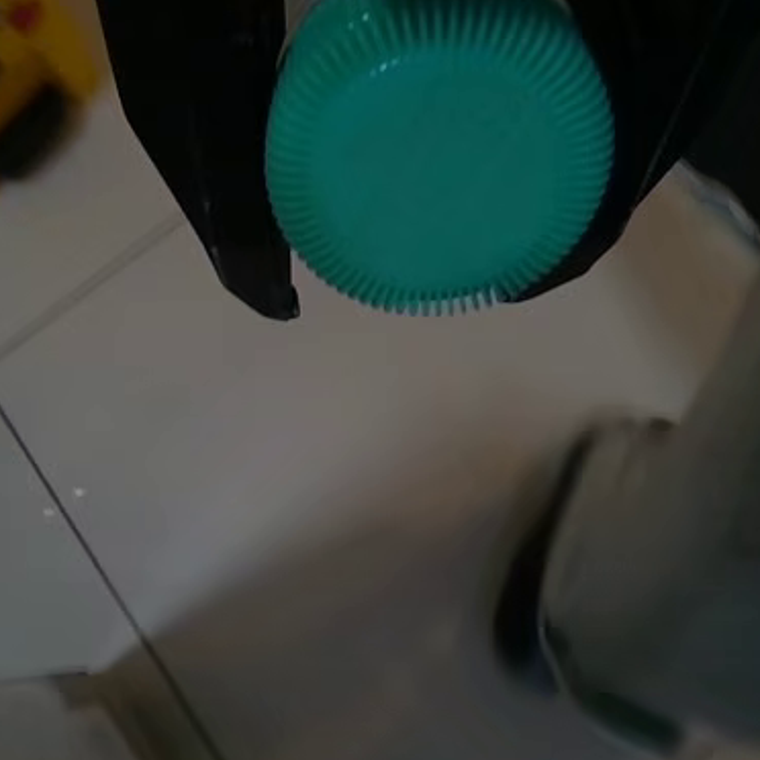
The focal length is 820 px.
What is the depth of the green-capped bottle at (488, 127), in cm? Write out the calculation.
Actual size: about 2.8 cm
Opposite edges: (268, 127), (613, 127)
Size in the image = 613 - 268 = 345 px
Depth = focal length * actual size / size in the image = 820 * 2.8 / 345 = 6.7 cm
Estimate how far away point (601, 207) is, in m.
0.084
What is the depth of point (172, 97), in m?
0.072
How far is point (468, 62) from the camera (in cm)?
6.2
